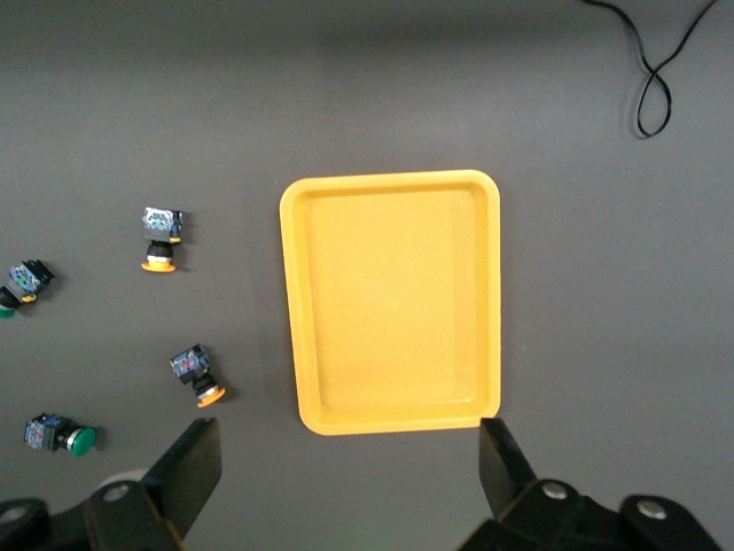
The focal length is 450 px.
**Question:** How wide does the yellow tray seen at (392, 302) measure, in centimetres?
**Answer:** 26.3cm

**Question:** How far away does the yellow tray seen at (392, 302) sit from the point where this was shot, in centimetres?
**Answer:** 58.4cm

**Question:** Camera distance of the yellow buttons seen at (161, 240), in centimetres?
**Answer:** 54.7cm

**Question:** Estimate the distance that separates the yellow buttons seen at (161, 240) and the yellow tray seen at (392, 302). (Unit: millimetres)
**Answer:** 301mm

